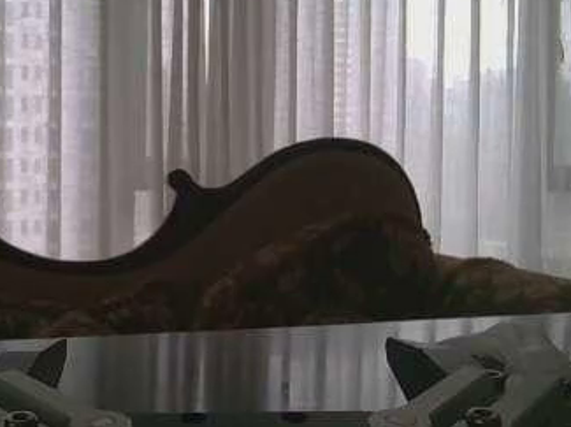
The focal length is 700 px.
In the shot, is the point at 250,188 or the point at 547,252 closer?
the point at 250,188

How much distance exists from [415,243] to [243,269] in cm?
48.9

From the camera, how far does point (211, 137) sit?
2.649m

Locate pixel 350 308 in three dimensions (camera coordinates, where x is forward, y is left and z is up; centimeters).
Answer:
(188.2, -16.6, -24.9)

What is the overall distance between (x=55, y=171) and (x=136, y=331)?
37.04 inches

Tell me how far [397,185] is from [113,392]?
1.763 meters

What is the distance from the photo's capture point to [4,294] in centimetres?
172.0

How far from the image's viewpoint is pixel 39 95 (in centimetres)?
236.9

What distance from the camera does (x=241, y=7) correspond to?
2672 mm

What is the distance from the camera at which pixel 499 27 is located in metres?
3.151

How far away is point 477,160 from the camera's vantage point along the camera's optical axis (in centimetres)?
313.4

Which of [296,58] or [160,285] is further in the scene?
[296,58]

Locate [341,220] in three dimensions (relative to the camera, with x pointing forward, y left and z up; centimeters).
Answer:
(193.7, -14.8, -1.7)

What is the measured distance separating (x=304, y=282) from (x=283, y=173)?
39.1 centimetres

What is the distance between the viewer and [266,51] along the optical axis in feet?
8.936

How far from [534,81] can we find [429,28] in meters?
0.592

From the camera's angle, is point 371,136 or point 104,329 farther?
point 371,136

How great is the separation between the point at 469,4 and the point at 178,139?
1.431 m

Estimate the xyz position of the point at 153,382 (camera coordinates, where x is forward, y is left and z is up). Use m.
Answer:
(0.568, 0.109, -0.139)

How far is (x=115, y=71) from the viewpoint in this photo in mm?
2475

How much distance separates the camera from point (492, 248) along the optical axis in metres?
3.144
